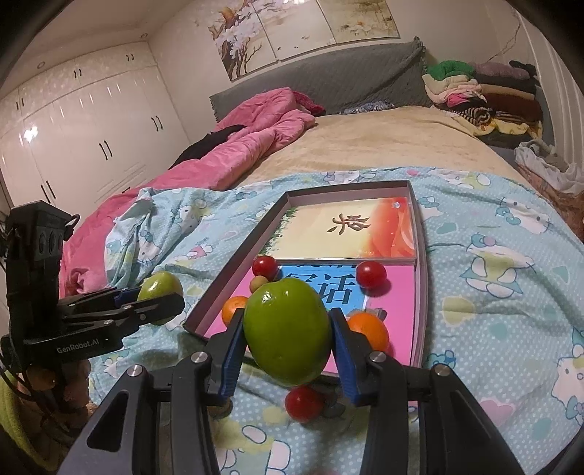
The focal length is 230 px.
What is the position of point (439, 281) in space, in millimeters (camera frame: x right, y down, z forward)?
(149, 26, 187)

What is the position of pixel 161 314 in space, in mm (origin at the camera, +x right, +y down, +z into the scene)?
(-101, 46, 152)

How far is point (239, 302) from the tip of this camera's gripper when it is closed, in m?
0.104

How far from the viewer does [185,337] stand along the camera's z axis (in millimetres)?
211

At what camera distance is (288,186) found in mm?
492

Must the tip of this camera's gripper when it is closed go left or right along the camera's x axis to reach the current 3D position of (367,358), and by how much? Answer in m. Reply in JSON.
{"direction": "right", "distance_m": 0.029}

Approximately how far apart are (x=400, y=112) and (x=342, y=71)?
0.819 meters

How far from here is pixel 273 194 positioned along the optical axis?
0.483m

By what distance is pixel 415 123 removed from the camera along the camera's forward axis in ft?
2.367

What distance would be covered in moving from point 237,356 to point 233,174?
68.4 cm

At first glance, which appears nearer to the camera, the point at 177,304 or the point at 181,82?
the point at 177,304

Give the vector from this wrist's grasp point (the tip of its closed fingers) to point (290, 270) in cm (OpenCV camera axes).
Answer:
(0.0, -1.8, 15.0)

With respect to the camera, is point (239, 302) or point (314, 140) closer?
point (239, 302)

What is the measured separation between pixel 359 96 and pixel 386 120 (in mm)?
840

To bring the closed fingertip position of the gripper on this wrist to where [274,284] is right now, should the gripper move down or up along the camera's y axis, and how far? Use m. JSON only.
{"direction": "up", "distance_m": 0.023}

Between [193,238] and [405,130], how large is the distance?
80.8cm

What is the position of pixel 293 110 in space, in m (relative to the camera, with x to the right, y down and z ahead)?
(0.027, -1.030, 1.348)

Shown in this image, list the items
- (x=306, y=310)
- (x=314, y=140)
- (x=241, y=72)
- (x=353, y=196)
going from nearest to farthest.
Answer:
(x=306, y=310) → (x=353, y=196) → (x=314, y=140) → (x=241, y=72)

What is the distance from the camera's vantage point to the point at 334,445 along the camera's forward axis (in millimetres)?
121

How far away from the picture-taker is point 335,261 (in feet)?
0.846

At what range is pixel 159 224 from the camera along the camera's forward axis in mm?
457

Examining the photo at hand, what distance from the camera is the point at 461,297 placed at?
0.518 ft

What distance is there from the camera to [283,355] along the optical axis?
0.090m

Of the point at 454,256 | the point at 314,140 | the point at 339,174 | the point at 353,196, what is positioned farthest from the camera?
the point at 314,140

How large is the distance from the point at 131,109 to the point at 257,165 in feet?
7.672

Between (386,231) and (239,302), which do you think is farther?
(386,231)

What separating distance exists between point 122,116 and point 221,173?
2.331m
